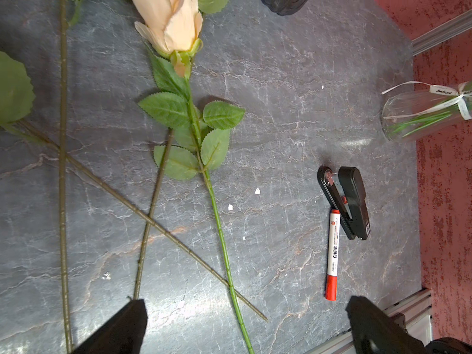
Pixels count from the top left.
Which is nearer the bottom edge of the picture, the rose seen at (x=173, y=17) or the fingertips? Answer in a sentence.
The fingertips are closer to the bottom edge than the rose seen at (x=173, y=17).
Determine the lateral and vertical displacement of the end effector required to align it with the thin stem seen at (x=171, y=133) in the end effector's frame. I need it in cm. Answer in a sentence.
Aligning the claw with the thin stem seen at (x=171, y=133) in the end effector's frame takes 8.3 centimetres left and 3.3 centimetres up.
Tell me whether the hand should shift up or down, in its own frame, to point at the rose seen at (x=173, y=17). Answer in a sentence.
To aim directly at the rose seen at (x=173, y=17), the end effector must shift, in its own frame, up.
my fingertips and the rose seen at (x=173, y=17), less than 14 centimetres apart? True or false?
False
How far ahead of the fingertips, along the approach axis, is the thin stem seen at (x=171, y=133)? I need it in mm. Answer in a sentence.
Depth-wise, along the approach, the thin stem seen at (x=171, y=133) lies in front of the fingers by 170 millimetres.
